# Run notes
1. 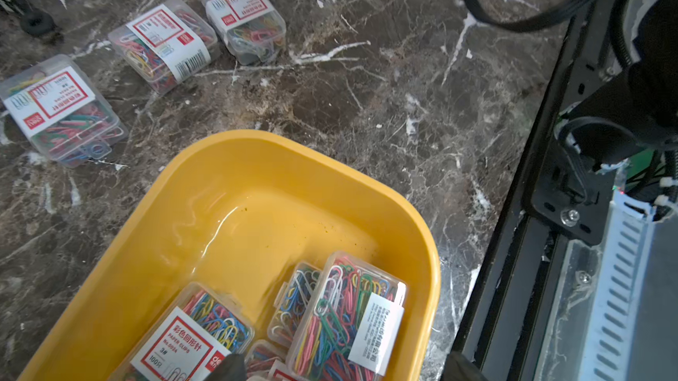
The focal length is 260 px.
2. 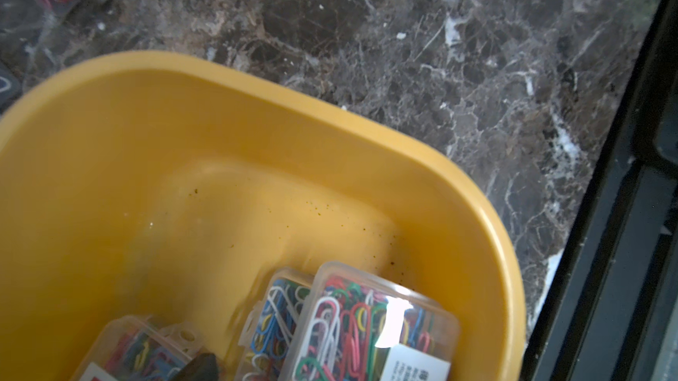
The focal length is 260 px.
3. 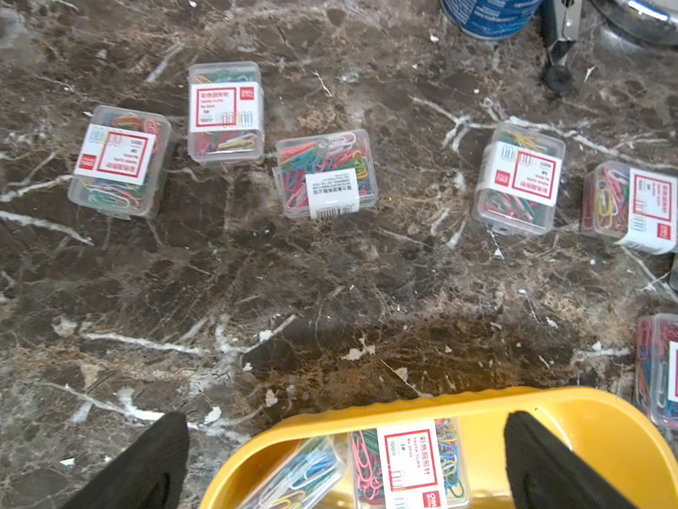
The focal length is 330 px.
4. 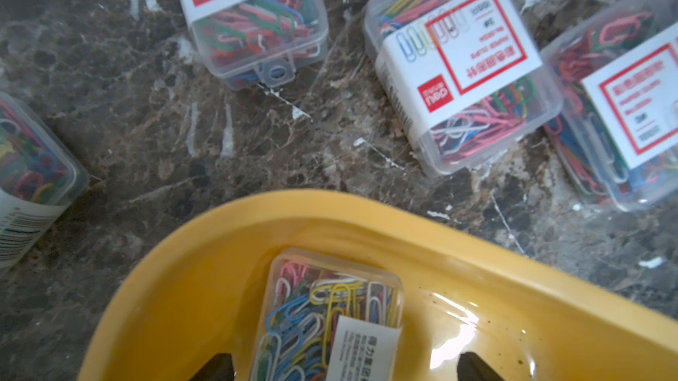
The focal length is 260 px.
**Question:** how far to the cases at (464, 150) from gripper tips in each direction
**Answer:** right 4.6 centimeters, up 6.5 centimeters, forward 3.8 centimeters

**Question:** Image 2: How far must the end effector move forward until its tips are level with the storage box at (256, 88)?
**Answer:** ~2.5 centimeters

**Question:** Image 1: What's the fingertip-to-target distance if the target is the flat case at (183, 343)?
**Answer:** ~11.3 centimeters

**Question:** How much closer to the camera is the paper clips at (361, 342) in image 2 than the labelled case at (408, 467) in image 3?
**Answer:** 11.1 centimeters

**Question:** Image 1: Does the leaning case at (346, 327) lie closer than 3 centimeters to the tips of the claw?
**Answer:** no

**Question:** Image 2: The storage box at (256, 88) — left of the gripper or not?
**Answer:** yes

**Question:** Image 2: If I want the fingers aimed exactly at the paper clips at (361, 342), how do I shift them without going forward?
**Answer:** right 0.6 centimeters, up 1.5 centimeters

